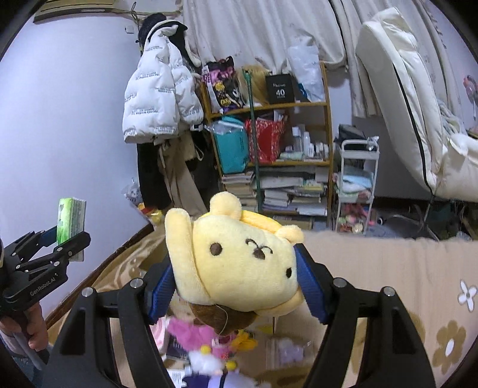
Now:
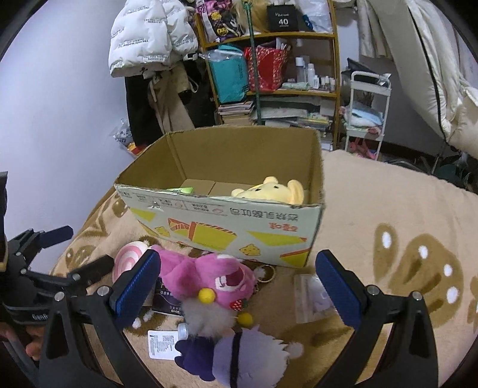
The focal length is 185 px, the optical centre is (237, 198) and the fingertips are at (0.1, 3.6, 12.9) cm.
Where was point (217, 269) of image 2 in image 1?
[213, 334]
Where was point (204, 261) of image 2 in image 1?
[205, 329]
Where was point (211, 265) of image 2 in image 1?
[209, 331]
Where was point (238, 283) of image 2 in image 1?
[227, 342]
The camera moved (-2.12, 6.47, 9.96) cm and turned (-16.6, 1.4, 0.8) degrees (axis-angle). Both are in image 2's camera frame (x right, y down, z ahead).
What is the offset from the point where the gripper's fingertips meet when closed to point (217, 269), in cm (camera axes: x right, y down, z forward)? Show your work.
Same point in image 1: (213, 334)
Lens distortion: too large to triangulate
Estimated depth ≈ 16.1 cm
Right of the camera ≈ -1.9 cm
Down from the camera ≈ 6.6 cm
Offset = (right, down, depth) - fingertips = (-1.9, 6.6, 16.1) - (0.1, 3.6, 12.9) = (-2.0, 3.0, 3.2) cm
Between the fingers? no
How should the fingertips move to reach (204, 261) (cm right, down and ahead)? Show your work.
Same point in image 1: (205, 329)
Lens distortion: too large to triangulate
Estimated depth ≈ 16.5 cm
Right of the camera ≈ -3.2 cm
Down from the camera ≈ 6.0 cm
Offset = (right, down, depth) - fingertips = (-3.2, 6.0, 16.5) - (0.1, 3.6, 12.9) = (-3.3, 2.4, 3.6) cm
Between the fingers? no
